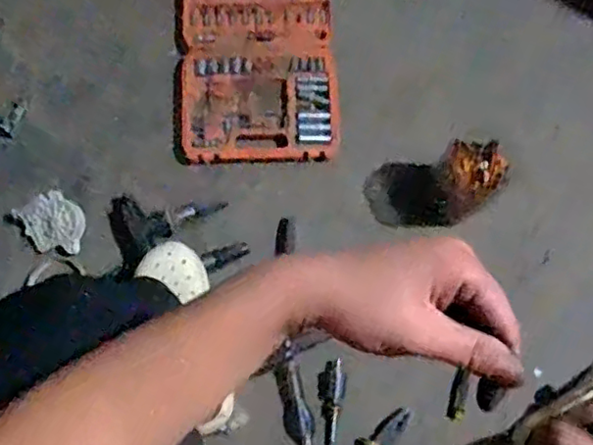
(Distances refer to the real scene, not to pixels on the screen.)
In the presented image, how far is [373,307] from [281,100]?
740 mm

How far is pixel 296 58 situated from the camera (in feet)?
3.327

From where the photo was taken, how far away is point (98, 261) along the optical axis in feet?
3.049

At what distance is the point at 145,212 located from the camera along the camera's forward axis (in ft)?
3.110

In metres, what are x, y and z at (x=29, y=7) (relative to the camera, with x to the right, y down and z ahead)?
(-0.455, -0.367, 1.049)

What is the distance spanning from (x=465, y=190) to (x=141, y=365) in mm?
652

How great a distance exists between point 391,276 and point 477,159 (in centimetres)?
60.4

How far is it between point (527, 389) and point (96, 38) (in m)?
0.878

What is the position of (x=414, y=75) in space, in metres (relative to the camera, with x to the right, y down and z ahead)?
(0.189, -0.235, 1.010)

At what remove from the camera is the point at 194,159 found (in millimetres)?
957

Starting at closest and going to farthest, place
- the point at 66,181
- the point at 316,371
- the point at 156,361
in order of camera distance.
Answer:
the point at 156,361 → the point at 316,371 → the point at 66,181

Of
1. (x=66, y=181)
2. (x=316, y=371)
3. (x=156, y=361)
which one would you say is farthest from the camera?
(x=66, y=181)

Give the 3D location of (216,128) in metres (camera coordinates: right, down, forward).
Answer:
(-0.128, -0.148, 0.979)

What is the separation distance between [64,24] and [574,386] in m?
0.981

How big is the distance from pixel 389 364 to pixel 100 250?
468 millimetres

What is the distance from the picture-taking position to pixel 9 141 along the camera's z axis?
1013 mm

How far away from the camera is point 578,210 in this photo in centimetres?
97.4

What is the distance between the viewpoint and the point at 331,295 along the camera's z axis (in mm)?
305

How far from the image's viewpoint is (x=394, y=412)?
86.2 centimetres

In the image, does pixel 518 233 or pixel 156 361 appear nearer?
pixel 156 361

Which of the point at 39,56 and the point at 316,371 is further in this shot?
the point at 39,56

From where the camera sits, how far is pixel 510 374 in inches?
11.98
